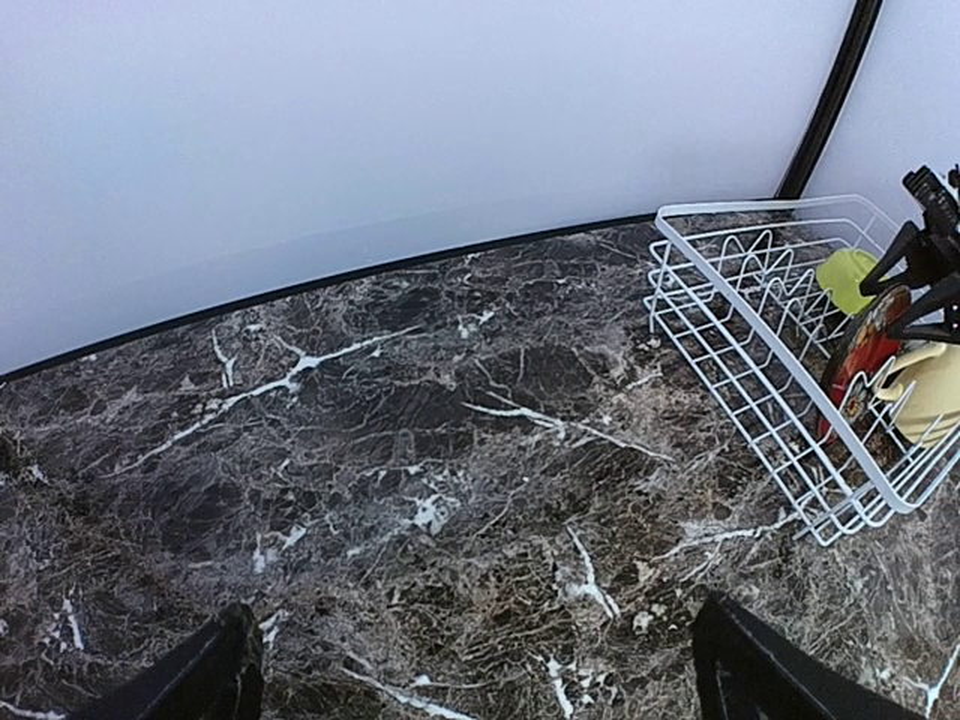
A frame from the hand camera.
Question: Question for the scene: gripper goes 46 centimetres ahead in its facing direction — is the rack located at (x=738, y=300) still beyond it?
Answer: no

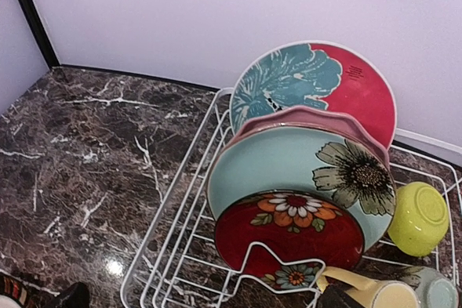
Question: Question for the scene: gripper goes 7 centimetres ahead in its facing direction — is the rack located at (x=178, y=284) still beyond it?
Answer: yes

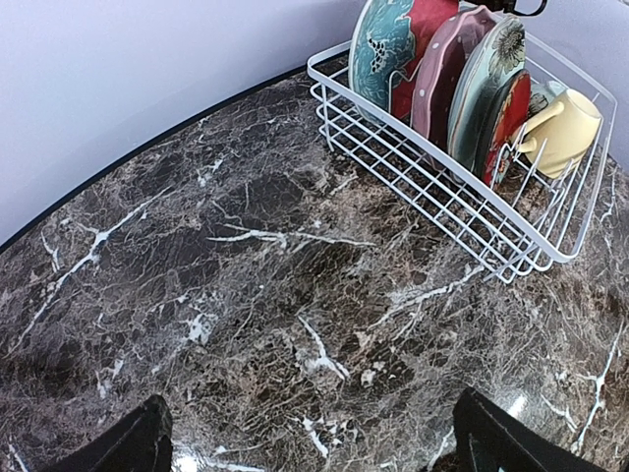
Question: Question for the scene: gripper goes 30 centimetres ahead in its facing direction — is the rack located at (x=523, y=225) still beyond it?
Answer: no

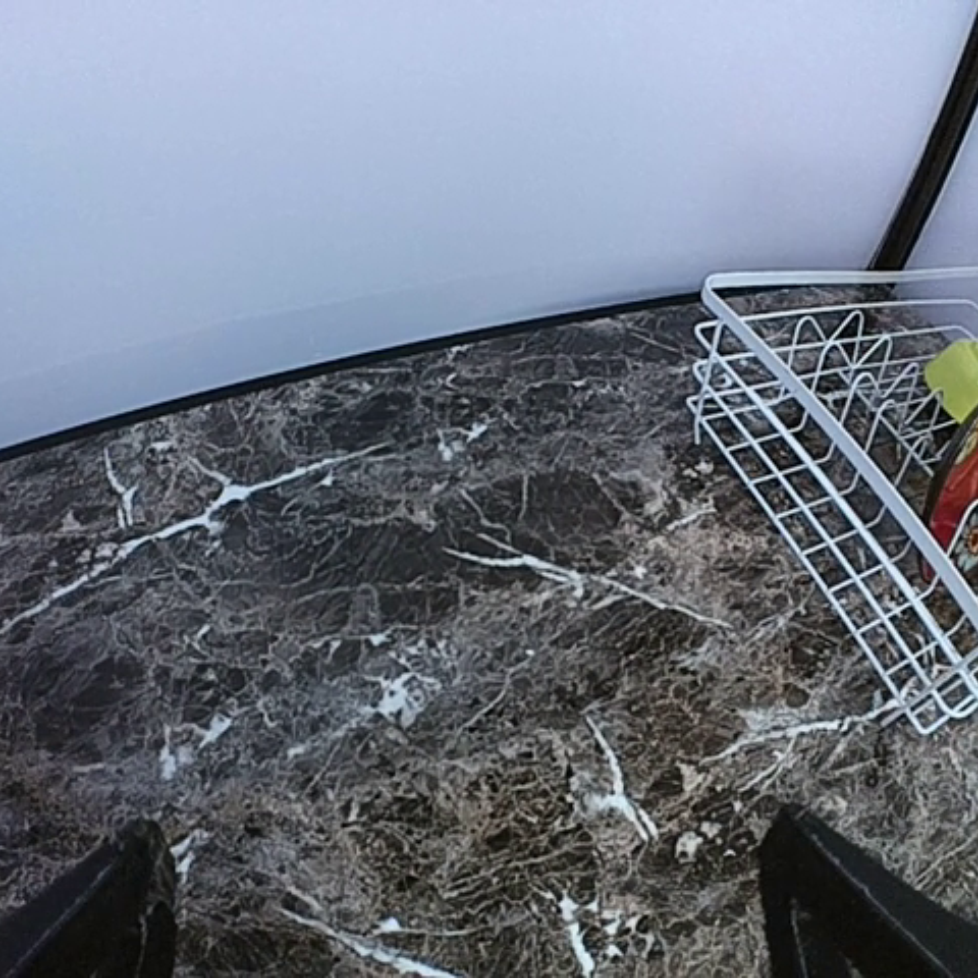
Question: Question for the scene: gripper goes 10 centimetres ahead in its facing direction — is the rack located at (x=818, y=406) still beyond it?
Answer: yes

